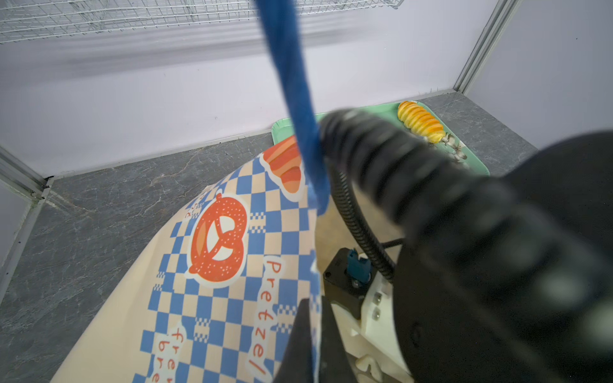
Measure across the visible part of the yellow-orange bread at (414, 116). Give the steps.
Actual size ≈ 13.8 cm
Edge pixels: (400, 104), (440, 139)
Apparent size = √((440 − 400)² + (139 − 104)²) = 53 px
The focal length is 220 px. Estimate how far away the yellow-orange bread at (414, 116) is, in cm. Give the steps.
Depth = focal length × actual size ÷ apparent size = 220 × 13.8 ÷ 53 = 57.3 cm
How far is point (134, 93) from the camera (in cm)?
43.0
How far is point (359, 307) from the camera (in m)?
0.14
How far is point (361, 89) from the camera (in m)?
0.61
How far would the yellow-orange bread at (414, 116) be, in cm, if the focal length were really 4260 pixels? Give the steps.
Depth = focal length × actual size ÷ apparent size = 4260 × 13.8 ÷ 53 = 1109.2 cm
